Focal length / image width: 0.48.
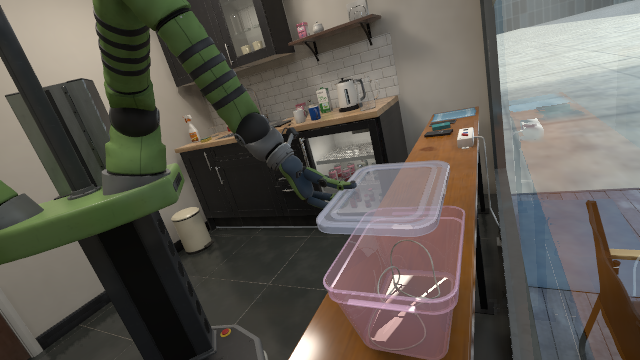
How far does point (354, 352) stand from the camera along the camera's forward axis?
54.0cm

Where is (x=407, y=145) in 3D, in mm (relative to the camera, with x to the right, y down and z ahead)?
(737, -291, 2650)

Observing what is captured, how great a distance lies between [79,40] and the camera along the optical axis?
2.394 metres

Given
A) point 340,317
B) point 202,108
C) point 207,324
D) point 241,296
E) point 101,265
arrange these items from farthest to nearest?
point 202,108, point 241,296, point 207,324, point 101,265, point 340,317

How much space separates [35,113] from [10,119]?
1683 millimetres

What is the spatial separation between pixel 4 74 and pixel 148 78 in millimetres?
2052

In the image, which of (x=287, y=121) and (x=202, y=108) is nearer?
(x=287, y=121)

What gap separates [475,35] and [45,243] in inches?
98.46

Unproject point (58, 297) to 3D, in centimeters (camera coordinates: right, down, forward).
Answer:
(-179.6, 80.7, 216.0)

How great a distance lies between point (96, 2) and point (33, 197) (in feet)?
7.052

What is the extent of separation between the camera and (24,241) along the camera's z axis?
2.490 ft

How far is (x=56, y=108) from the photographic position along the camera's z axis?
95.8 centimetres

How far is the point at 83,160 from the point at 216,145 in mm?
1738

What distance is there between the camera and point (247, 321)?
5.977 ft

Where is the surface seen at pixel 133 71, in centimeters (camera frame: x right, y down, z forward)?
(-42.3, -24.6, 71.4)

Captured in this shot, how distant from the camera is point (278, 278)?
215.3 centimetres

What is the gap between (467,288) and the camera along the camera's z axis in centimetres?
61.2

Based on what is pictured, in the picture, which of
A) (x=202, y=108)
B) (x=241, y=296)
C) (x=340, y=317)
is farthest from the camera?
(x=202, y=108)

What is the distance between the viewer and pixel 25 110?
93.8cm

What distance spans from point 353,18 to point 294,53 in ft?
2.150

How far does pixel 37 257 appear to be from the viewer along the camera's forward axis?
81.84 inches

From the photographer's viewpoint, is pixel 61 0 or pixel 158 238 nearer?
pixel 158 238

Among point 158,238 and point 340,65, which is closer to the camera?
point 158,238
